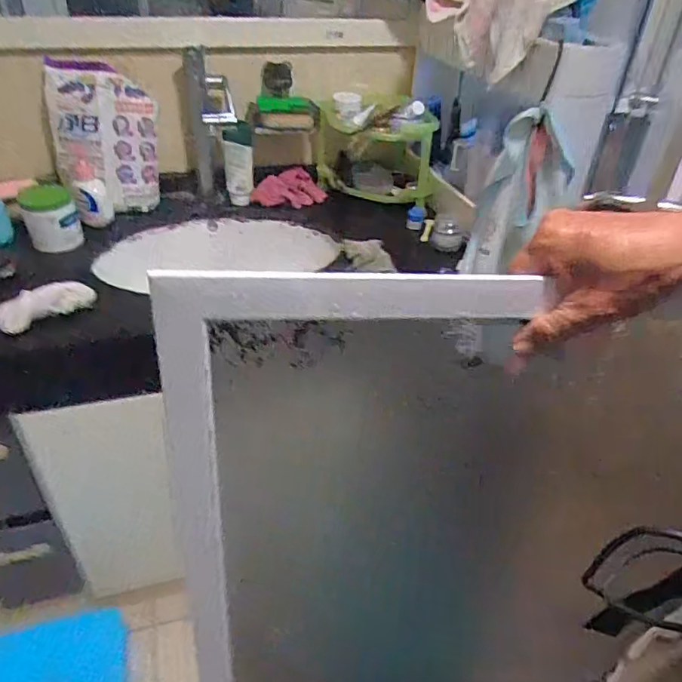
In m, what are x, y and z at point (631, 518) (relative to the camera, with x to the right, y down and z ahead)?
(0.284, 0.173, 0.535)

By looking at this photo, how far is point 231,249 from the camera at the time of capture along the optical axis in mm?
1185

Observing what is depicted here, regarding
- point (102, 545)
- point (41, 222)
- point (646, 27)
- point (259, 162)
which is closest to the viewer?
point (646, 27)

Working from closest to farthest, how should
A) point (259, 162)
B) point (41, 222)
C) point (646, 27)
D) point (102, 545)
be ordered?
point (646, 27) → point (41, 222) → point (102, 545) → point (259, 162)

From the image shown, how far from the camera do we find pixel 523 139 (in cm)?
81.6

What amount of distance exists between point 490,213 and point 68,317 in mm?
709

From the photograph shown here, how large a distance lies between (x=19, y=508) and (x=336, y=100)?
98.2 cm

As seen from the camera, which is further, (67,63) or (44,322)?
(67,63)

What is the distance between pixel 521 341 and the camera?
377mm

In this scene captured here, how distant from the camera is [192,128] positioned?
43.25 inches

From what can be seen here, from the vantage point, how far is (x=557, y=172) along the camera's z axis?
2.914ft

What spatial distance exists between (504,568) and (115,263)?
89.8cm

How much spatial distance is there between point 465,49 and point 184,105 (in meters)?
0.547

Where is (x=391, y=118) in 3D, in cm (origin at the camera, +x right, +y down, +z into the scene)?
(10.5, -46.1, 113.3)

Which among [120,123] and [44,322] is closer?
[44,322]

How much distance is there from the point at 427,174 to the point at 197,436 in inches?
35.61

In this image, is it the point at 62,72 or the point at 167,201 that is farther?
the point at 167,201

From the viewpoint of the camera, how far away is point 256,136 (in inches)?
44.29

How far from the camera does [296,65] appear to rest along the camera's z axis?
111.4 centimetres

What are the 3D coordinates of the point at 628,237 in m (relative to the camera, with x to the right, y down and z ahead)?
(0.175, -0.063, 0.333)

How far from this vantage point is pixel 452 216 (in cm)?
114.0

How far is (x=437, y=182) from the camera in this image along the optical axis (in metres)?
1.144

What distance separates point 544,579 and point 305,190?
0.920m
